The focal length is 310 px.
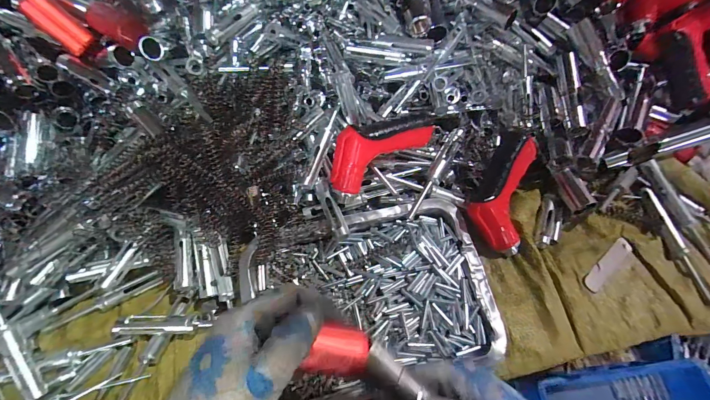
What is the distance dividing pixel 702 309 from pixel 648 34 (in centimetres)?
37.3

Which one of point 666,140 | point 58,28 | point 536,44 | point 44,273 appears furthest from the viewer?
point 536,44

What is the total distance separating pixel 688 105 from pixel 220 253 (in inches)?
24.22

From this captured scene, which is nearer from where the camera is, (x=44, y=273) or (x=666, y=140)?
(x=44, y=273)

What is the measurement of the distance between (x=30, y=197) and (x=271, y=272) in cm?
24.4

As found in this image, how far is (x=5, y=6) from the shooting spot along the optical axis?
0.356 metres

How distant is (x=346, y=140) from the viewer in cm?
32.8

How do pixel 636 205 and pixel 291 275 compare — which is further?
pixel 636 205

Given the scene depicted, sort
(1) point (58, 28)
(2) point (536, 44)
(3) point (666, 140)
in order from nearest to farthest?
(1) point (58, 28)
(3) point (666, 140)
(2) point (536, 44)

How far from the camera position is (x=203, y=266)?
0.333m

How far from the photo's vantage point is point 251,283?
335mm

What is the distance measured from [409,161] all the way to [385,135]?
0.064 meters

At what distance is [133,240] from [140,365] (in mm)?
125

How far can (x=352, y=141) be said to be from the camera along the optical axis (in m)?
0.328

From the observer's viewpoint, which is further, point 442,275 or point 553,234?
point 553,234

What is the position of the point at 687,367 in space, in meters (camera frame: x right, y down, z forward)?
(0.673, 0.340, 0.637)

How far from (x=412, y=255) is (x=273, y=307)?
0.184 metres

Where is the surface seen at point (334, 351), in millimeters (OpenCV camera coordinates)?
(-13, 100, 208)

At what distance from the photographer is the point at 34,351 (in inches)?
12.37

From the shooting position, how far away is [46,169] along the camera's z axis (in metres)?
0.331

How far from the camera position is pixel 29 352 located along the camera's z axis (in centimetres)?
30.0

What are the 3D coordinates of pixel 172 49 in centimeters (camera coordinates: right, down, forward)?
(-21.8, -18.0, 37.6)

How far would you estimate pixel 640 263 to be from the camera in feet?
1.209
